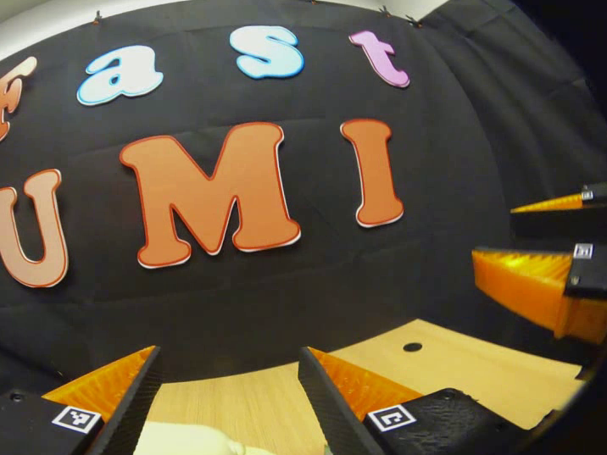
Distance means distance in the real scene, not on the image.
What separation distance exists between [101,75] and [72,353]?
2.789 feet

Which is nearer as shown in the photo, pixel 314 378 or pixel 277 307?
pixel 314 378

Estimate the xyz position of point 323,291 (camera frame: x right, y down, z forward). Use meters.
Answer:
(0.055, 0.182, 0.669)

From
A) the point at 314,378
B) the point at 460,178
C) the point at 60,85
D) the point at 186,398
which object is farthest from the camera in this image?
the point at 460,178

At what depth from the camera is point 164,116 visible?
0.50 meters

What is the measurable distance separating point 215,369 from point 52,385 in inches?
20.97

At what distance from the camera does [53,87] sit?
38.3 centimetres

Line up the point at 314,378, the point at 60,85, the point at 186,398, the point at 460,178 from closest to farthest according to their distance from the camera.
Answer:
1. the point at 314,378
2. the point at 60,85
3. the point at 186,398
4. the point at 460,178

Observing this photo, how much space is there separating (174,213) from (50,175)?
335mm

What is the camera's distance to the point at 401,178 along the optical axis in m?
0.72

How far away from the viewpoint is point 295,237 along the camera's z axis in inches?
24.25

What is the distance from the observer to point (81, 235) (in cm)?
45.2

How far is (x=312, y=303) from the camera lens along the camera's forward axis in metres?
0.66

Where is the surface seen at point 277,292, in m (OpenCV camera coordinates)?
(-0.057, 0.176, 0.627)

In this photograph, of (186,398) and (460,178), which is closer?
(186,398)

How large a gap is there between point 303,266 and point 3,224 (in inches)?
31.26

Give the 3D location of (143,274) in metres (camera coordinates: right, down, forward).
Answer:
(-0.345, 0.118, 0.511)

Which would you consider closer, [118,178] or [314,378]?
[314,378]

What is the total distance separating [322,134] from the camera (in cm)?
63.2

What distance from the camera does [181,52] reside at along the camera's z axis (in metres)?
0.50

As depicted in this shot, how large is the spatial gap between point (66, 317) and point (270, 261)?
0.55 metres

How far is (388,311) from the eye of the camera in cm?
73.9

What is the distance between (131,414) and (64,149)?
66.4 centimetres
